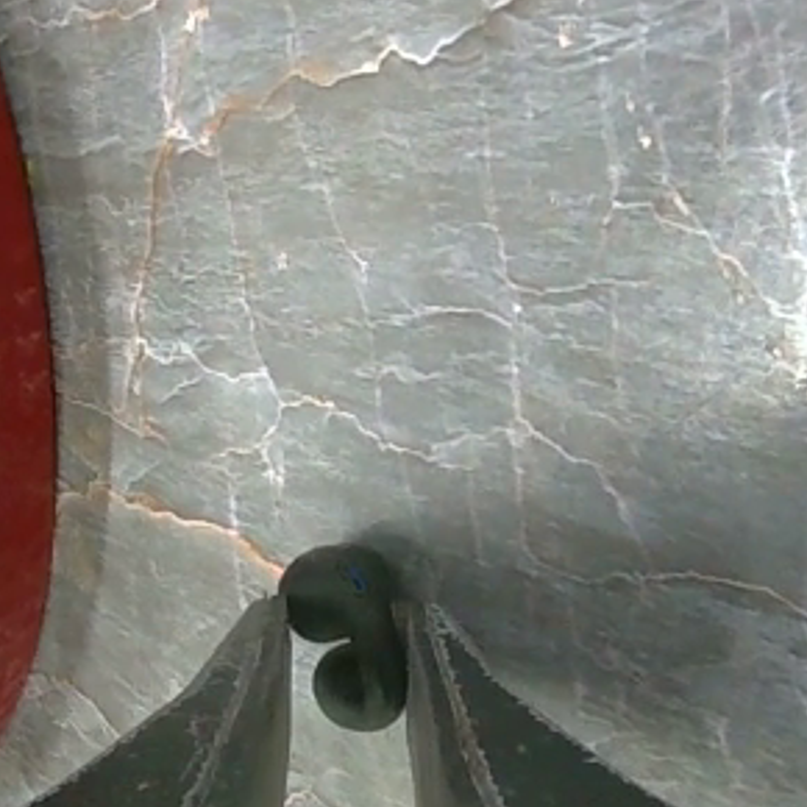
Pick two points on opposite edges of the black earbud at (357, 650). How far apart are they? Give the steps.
True span: about 2.7 cm
Edges: (327, 549), (380, 727)
Apparent span = sqrt((380 - 327)^2 + (727 - 549)^2) = 186 px
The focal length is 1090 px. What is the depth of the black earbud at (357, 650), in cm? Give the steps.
Depth = focal length * true span / apparent span = 1090 * 2.7 / 186 = 15.8 cm
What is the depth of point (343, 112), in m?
0.142
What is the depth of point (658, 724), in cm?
13.3
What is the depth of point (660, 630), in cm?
13.0
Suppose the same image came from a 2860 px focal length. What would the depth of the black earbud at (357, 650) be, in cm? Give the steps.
Depth = focal length * true span / apparent span = 2860 * 2.7 / 186 = 41.5 cm
